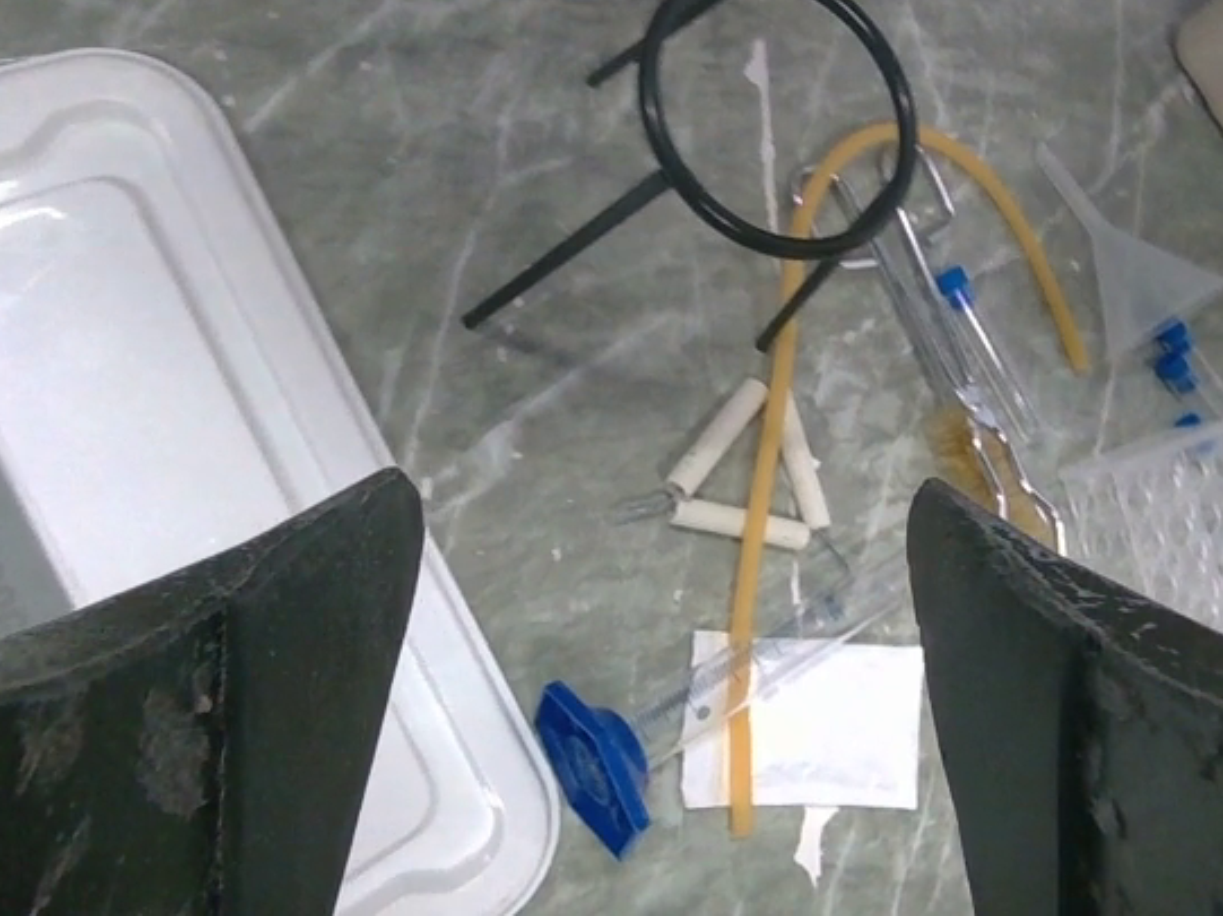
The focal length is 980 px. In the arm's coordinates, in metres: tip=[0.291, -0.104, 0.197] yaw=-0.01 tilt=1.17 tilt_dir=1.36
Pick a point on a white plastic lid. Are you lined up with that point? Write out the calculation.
White plastic lid: pixel (14, 231)
Spot straight below the gripper: (431, 555)
Error right in the image ≈ -0.125 m
Error up in the image ≈ 0.084 m
Image right, in the arm's axes = (cos(yaw), sin(yaw)) = (cos(-0.01), sin(-0.01)) = (1.000, -0.010)
Image up, in the arm's axes = (-sin(yaw), cos(yaw)) = (0.010, 1.000)
Move = error right * image right + error up * image up = -0.125 * (1.000, -0.010) + 0.084 * (0.010, 1.000) = (-0.124, 0.085) m
New position = tip + move = (0.291, -0.104) + (-0.124, 0.085) = (0.167, -0.019) m
Distance to move = sqrt((-0.124)^2 + 0.085^2) = 0.150 m
Lined up (within 0.02 m)? 0.150 >= 0.02, so no
